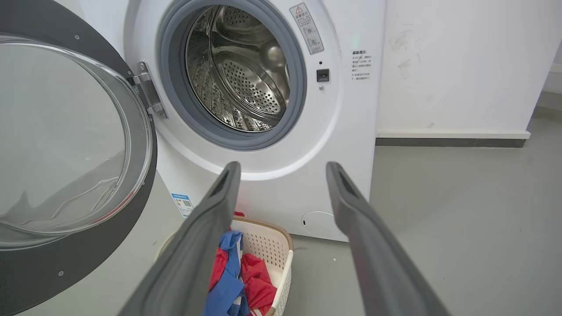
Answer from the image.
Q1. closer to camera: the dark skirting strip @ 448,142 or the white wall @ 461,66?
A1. white wall

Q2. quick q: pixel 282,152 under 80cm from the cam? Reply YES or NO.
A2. YES

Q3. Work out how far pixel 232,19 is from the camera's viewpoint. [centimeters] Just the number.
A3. 73.2

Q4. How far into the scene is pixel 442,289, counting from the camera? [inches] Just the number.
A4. 19.4

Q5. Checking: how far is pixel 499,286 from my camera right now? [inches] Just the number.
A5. 18.6

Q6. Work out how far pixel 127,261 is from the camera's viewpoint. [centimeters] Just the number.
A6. 69.4

